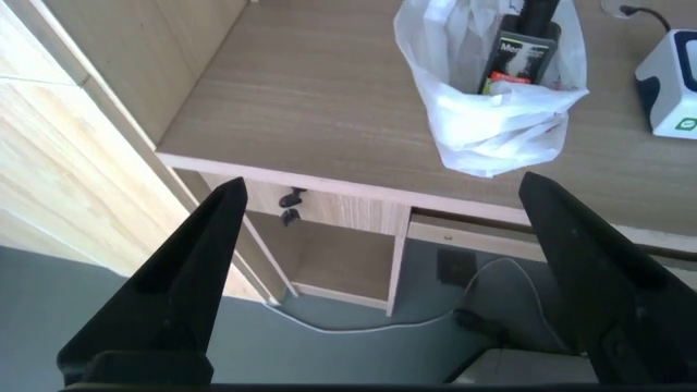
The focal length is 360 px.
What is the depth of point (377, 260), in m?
0.932
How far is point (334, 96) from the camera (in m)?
0.453
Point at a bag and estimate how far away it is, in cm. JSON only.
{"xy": [499, 131], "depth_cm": 34.0}
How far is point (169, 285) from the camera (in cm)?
8.5
